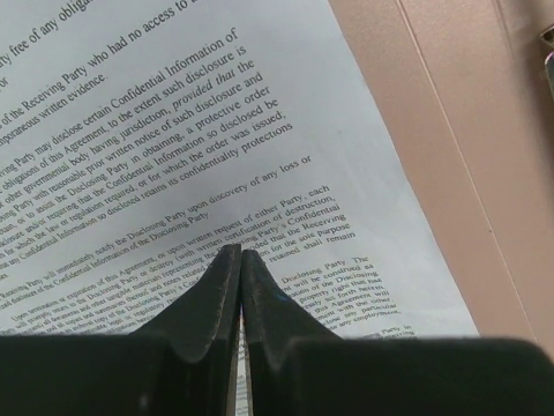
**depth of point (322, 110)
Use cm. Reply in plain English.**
Maybe 13.3 cm.

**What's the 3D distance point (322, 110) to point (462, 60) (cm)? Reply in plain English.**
Around 3.9 cm.

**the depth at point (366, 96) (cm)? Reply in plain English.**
About 13.0 cm from the camera.

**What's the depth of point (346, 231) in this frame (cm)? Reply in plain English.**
Roughly 16.1 cm.

